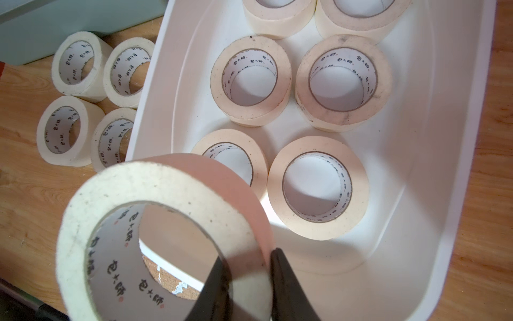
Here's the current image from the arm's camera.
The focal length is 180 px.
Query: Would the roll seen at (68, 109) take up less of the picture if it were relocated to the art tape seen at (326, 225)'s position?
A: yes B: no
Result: B: no
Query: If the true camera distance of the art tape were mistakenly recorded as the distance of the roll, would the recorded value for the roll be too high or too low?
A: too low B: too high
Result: A: too low
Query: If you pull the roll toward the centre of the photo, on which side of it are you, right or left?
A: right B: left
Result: A: right
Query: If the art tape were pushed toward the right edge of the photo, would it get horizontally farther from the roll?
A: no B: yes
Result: B: yes
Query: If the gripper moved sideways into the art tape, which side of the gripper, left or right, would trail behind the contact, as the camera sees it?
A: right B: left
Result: B: left
